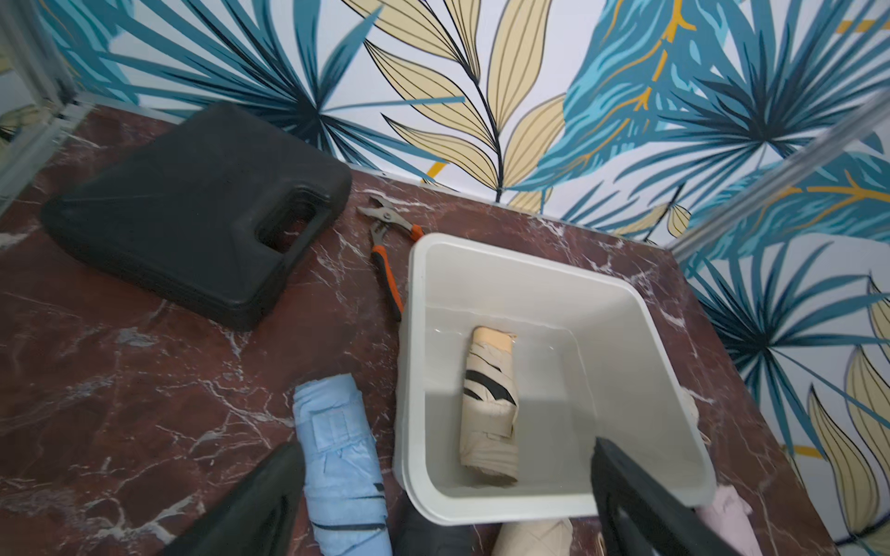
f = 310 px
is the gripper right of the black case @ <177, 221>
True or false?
true
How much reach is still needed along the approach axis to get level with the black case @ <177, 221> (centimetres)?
Something like 22.6 centimetres.
